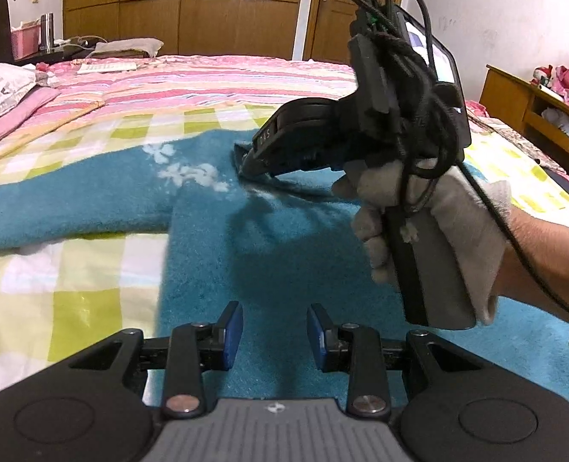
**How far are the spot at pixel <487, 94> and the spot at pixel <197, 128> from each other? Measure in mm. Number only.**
1720

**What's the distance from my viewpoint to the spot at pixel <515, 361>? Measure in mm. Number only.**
186

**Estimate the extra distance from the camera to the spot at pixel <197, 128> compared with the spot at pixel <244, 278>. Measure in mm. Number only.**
236

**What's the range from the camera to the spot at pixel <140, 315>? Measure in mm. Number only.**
193

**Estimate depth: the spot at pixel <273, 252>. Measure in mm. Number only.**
238

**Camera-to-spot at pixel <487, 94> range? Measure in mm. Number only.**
1406

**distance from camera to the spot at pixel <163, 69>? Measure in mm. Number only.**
833

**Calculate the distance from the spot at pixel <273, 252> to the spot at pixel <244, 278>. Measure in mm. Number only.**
34

